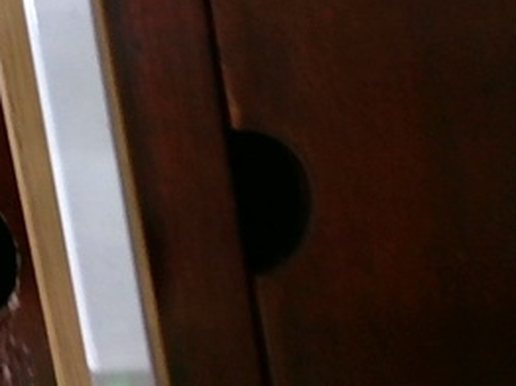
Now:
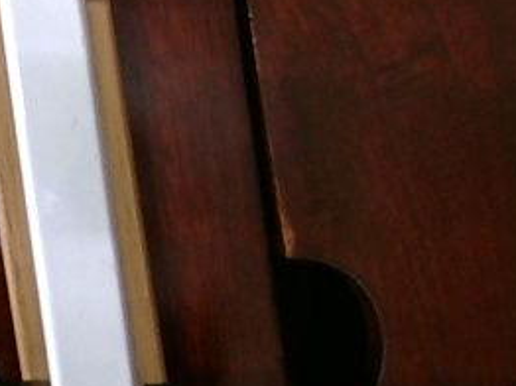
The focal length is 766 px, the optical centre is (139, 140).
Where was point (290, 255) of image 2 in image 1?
[236, 126]
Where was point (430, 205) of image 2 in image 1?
[350, 85]
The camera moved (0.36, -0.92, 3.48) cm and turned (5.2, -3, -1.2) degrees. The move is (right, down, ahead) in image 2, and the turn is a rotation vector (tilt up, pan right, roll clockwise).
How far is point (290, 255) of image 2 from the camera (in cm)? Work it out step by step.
Same point in image 1: (236, 126)
Lens distortion: small
Without the rotation = (236, 126) rotated by (-5.2, 3, 1.2) degrees = (277, 198)
Parallax in y = 198 - 255 = -57 px
Pixels from centre = 198 - 140 = 58 px
Depth = (focal length × move down - pixels from centre × move ahead) / parallax = (766 × (-0.92) - 58 × 3.48) / (-57) = (-704.72 - 201.84) / (-57) = -906.56 / (-57) = 15.9 cm
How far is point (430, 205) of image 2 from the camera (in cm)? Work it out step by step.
Same point in image 1: (350, 85)
Lens distortion: small
Without the rotation = (350, 85) rotated by (-5.2, 3, 1.2) degrees = (394, 159)
Parallax in y = 159 - 205 = -46 px
Pixels from centre = 159 - 140 = 19 px
Depth = (focal length × move down - pixels from centre × move ahead) / parallax = (766 × (-0.92) - 19 × 3.48) / (-46) = (-704.72 - 66.12) / (-46) = -770.84 / (-46) = 16.8 cm
